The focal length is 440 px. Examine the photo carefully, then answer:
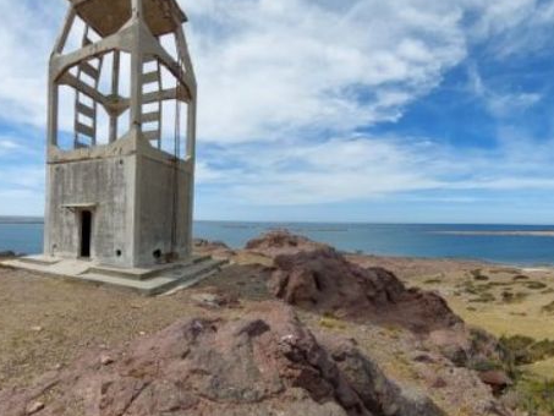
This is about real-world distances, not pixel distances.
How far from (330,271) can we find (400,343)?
17.7ft

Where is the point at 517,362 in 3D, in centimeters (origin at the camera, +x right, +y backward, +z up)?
(868, -1484, -558)

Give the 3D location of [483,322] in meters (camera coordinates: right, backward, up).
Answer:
(10.70, -21.55, -5.92)

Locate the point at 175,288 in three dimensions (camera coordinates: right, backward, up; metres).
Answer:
(-3.38, -15.94, -2.77)

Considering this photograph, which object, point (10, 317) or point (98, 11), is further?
point (98, 11)

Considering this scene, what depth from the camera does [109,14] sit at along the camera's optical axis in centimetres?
2052

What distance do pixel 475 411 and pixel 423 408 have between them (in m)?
1.90

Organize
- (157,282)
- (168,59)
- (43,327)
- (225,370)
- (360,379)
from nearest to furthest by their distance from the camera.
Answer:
1. (225,370)
2. (360,379)
3. (43,327)
4. (157,282)
5. (168,59)

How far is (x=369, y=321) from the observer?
51.6ft

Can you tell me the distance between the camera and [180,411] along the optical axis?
5834mm

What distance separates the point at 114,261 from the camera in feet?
55.1

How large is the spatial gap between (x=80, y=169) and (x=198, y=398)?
14018 millimetres

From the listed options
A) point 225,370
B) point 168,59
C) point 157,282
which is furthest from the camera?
point 168,59

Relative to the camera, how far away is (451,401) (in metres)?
9.27

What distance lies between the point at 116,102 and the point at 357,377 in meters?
19.3

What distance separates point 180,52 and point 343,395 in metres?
17.4

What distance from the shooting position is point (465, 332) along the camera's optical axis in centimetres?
1575

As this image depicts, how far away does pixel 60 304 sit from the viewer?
508 inches

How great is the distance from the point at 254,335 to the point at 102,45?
15.0m

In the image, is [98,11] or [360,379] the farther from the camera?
[98,11]

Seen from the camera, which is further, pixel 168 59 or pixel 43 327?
pixel 168 59

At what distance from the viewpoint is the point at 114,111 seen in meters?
23.1

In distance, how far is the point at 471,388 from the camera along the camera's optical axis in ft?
33.4
